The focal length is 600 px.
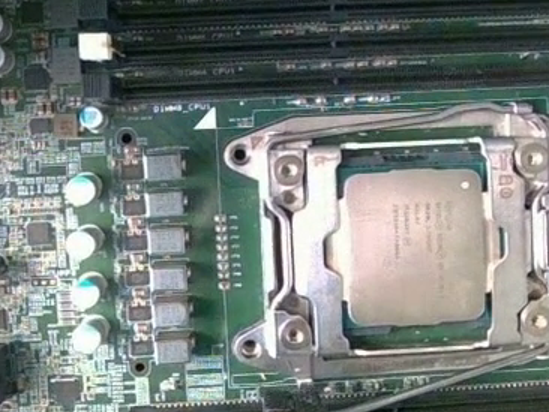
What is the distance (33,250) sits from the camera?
16.8cm

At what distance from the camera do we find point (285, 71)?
0.166 m

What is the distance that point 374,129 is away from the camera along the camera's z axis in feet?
0.551

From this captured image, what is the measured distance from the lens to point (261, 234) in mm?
169

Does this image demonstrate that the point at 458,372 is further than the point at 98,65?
Yes

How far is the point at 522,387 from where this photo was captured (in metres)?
0.178

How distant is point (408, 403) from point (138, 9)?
0.445ft

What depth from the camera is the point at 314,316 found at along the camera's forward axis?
16.8cm

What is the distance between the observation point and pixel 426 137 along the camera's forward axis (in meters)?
0.169

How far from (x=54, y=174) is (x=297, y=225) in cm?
7.0

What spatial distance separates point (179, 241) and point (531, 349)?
0.107 m

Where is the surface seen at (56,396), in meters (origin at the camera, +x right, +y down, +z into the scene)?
(-0.063, 0.055, 0.172)

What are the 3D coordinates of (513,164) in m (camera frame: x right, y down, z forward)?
(0.067, -0.012, 0.169)

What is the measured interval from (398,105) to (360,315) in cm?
6.0

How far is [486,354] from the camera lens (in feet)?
0.580

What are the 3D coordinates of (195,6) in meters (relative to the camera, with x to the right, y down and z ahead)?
(-0.022, -0.056, 0.162)

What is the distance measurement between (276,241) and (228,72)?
0.050m

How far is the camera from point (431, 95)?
0.554 feet

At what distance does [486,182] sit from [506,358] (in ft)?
0.172

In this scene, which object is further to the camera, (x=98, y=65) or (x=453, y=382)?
(x=453, y=382)
